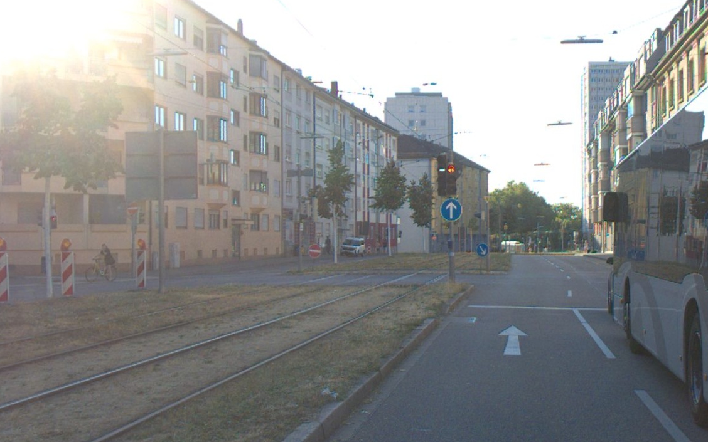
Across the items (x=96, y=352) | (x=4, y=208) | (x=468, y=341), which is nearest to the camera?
(x=96, y=352)

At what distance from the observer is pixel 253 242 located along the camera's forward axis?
7850 cm

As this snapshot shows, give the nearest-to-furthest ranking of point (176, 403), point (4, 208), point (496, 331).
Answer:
point (176, 403)
point (496, 331)
point (4, 208)

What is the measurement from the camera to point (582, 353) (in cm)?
1389

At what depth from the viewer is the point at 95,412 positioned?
9.08 m

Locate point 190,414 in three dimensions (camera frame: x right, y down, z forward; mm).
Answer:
(-1372, 1565, 8743)

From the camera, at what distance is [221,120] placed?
2708 inches

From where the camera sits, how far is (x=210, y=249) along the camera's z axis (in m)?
68.5

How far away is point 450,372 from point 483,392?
64.2 inches

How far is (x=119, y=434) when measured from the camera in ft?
26.1

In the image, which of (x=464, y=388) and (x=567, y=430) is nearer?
(x=567, y=430)

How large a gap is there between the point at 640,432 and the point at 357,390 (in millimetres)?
2679

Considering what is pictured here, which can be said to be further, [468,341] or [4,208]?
[4,208]

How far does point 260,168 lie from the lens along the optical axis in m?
78.2

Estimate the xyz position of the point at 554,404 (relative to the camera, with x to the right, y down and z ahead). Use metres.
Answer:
(1.88, 1.64, 9.36)

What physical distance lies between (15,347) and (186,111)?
50.2 meters

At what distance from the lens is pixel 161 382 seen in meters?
11.0

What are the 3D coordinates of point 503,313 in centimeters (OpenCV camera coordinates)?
(322, 189, 2159)

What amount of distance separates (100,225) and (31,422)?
46995mm

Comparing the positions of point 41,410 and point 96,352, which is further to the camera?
point 96,352

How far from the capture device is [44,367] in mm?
12657

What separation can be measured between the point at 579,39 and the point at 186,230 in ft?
109

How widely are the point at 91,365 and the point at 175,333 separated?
14.5 ft
